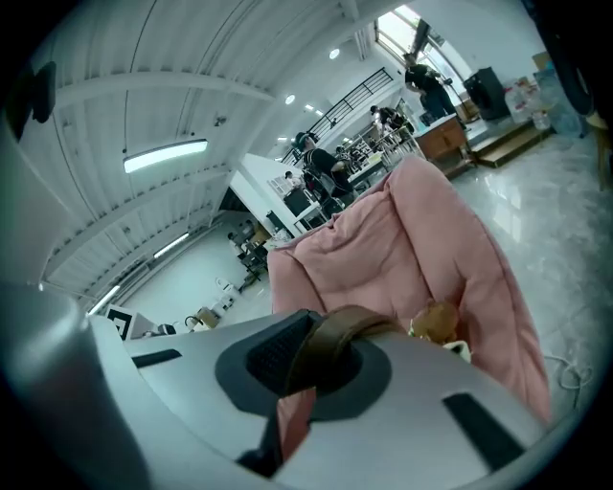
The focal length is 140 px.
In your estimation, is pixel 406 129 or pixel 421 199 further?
pixel 406 129

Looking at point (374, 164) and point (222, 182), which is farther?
point (222, 182)

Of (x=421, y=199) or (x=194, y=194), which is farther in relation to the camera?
(x=194, y=194)

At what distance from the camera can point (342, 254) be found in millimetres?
420

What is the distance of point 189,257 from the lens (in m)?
3.875

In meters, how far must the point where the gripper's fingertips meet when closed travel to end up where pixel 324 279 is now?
0.376

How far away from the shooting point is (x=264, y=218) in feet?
12.019

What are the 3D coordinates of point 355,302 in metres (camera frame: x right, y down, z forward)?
(0.152, 0.190, 0.423)

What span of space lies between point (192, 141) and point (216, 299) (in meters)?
4.330

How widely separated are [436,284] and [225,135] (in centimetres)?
333.0

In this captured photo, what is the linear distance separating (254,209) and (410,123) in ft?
13.609

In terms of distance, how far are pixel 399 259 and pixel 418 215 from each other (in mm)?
127

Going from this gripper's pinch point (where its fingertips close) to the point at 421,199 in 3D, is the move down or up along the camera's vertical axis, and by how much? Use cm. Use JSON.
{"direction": "up", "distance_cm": 15.0}

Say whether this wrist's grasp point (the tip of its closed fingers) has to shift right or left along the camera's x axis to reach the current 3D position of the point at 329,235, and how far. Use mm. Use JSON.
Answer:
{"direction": "right", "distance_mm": 77}

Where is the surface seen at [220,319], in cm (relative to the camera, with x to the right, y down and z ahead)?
(-270.7, 239.5, 381.7)

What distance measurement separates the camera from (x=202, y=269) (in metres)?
4.038

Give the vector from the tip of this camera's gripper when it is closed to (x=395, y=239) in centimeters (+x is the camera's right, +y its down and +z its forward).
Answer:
(24.3, -6.1, 24.8)

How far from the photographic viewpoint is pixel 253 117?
207.9 centimetres

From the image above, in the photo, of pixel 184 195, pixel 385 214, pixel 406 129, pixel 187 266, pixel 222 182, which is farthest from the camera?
pixel 187 266

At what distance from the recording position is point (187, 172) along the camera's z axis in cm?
215.1

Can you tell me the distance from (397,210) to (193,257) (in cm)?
537.5

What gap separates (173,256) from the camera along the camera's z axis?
343.8cm

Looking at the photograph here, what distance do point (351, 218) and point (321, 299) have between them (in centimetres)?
29.3

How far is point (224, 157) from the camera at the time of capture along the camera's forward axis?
2.682 meters

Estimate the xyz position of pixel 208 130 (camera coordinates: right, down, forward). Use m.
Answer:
(-1.597, -1.810, 1.706)

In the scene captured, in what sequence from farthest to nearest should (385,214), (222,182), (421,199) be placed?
(222,182)
(385,214)
(421,199)

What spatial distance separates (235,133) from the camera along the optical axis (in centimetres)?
224.6
